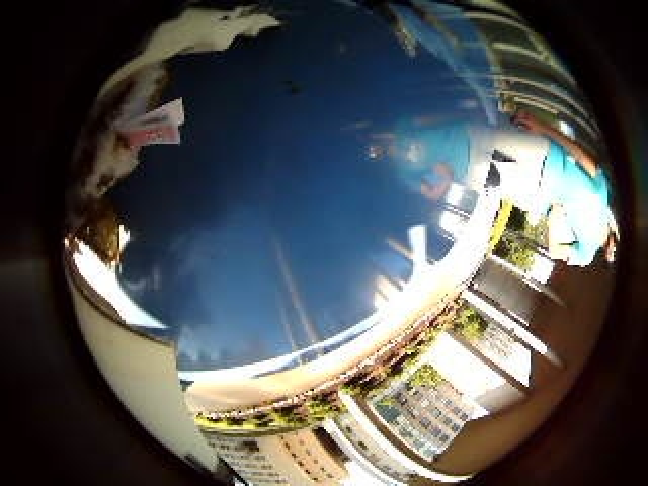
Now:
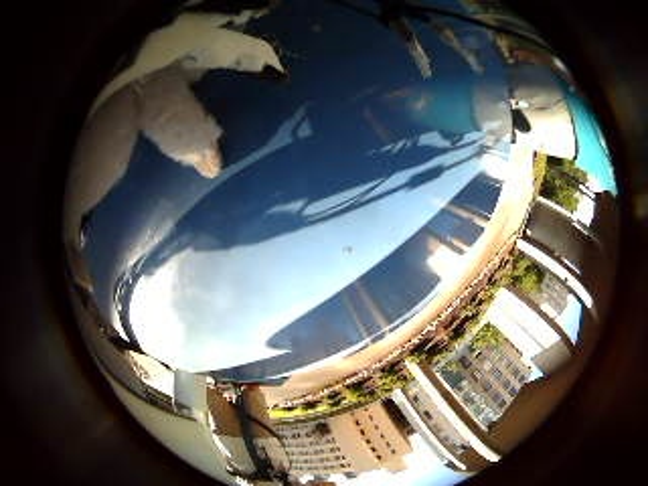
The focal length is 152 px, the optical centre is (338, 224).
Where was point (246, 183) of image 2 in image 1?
moved
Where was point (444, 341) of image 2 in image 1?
[380, 376]
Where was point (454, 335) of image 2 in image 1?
[392, 371]
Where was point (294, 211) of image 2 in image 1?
moved
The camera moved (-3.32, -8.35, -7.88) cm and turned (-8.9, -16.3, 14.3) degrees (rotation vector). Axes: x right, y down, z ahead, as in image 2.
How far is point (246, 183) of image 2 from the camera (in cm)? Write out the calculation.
In image 1: it moved, so can't triangulate
Depth ≈ 8.0 cm
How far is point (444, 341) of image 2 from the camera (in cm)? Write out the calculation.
In image 1: (380, 376)
Lens distortion: too large to triangulate
Depth ≈ 355.2 cm
